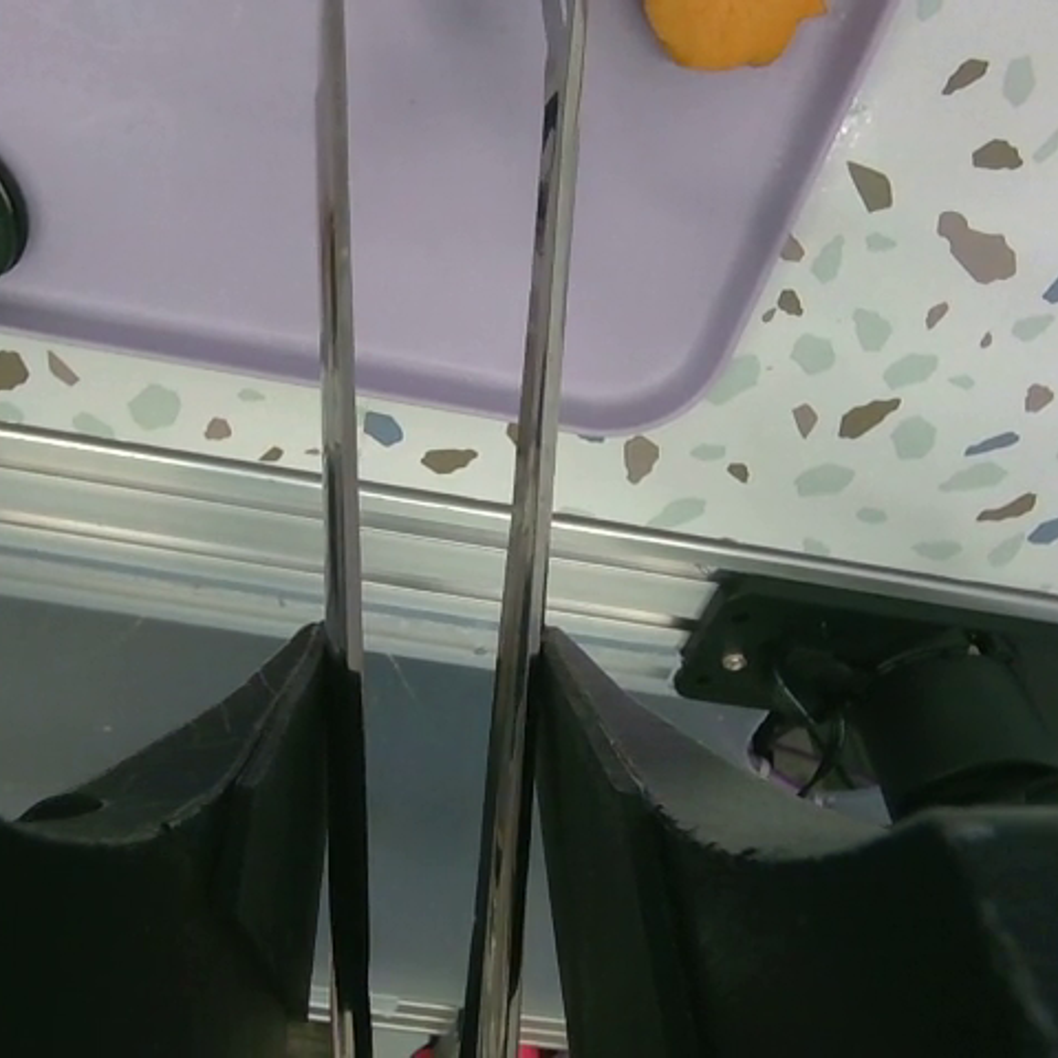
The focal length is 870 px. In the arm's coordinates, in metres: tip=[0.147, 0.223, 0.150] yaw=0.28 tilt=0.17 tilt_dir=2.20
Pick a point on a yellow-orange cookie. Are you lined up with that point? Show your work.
Yellow-orange cookie: pixel (706, 34)
Spot straight below the gripper: (467, 287)
Offset right in the picture ≈ 0.053 m
Offset up in the picture ≈ 0.072 m
Picture right, in the arm's axes = (cos(yaw), sin(yaw)) = (cos(0.28), sin(0.28)) = (0.961, 0.276)
Picture up, in the arm's axes = (-sin(yaw), cos(yaw)) = (-0.276, 0.961)
Move = offset right · picture right + offset up · picture up = 0.053 · (0.961, 0.276) + 0.072 · (-0.276, 0.961) = (0.031, 0.084) m
New position = tip + move = (0.147, 0.223) + (0.031, 0.084) = (0.178, 0.307) m
Distance to move = √(0.031² + 0.084²) = 0.090 m
Lined up (within 0.02 m)? 0.090 ≥ 0.02, so no
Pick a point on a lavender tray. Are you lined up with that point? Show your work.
Lavender tray: pixel (148, 122)
Spot straight below the gripper: (467, 287)
Offset right in the picture ≈ -0.085 m
Offset up in the picture ≈ 0.046 m
Picture right, in the arm's axes = (cos(yaw), sin(yaw)) = (cos(0.28), sin(0.28)) = (0.961, 0.276)
Picture up, in the arm's axes = (-sin(yaw), cos(yaw)) = (-0.276, 0.961)
Move = offset right · picture right + offset up · picture up = -0.085 · (0.961, 0.276) + 0.046 · (-0.276, 0.961) = (-0.094, 0.021) m
New position = tip + move = (0.147, 0.223) + (-0.094, 0.021) = (0.053, 0.244) m
Distance to move = √((-0.094)² + 0.021²) = 0.096 m
Lined up (within 0.02 m)? 0.096 ≥ 0.02, so no
